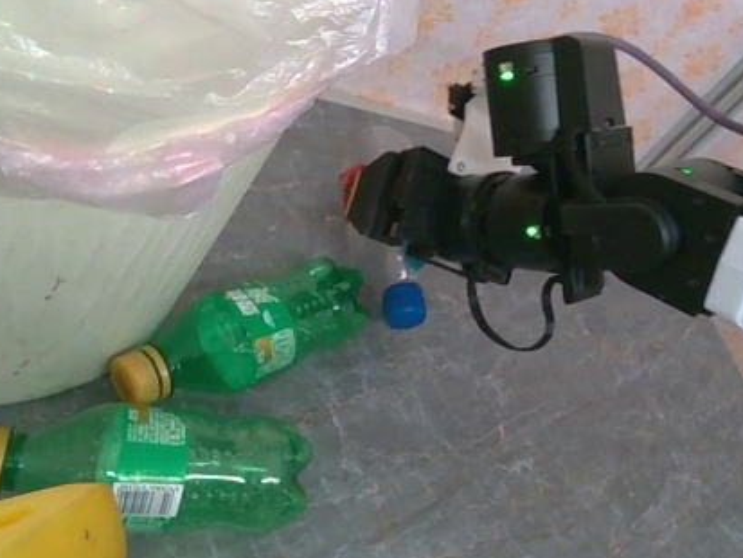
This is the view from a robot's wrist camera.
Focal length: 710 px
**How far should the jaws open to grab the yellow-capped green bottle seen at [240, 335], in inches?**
2 inches

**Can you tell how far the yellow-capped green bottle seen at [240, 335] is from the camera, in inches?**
16 inches.

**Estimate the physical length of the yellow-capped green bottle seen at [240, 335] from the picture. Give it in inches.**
Best guess, 6 inches.

